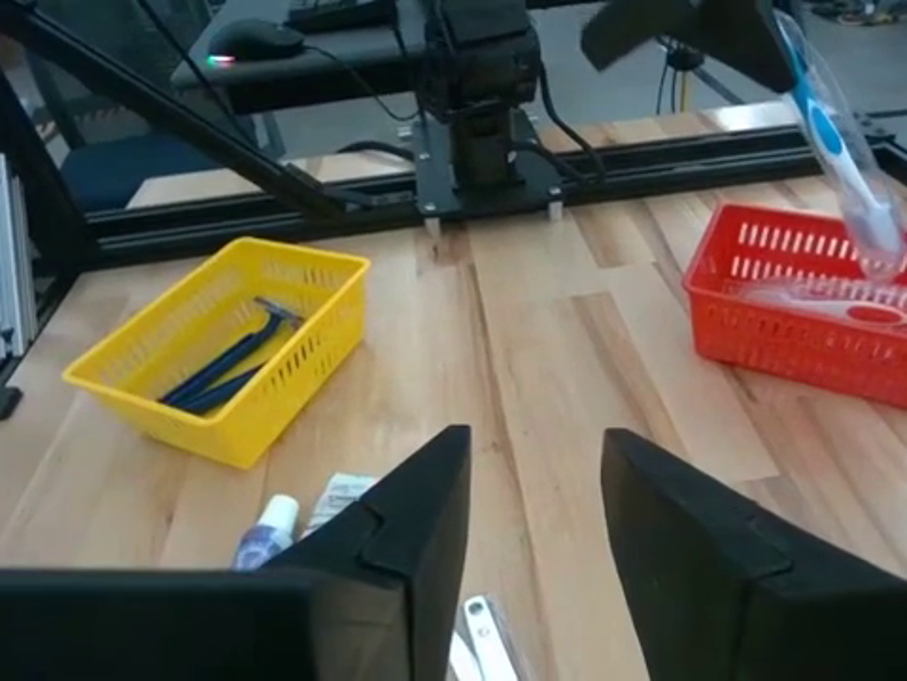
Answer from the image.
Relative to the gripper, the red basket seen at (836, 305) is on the right.
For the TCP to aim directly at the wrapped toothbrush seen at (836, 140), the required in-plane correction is 0.172 meters to the right and 0.043 meters up.
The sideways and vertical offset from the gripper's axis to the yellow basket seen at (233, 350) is 0.182 meters to the left and 0.091 meters down.
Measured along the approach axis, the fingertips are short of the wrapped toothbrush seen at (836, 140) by 0.244 meters.
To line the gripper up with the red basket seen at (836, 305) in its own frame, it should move 0.187 meters to the right and 0.046 meters down.
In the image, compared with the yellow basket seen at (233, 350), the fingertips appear lower.
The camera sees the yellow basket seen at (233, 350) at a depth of 0.406 meters.
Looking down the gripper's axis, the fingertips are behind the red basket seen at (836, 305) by 0.239 meters.
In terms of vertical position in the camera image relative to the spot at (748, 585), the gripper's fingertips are further up.
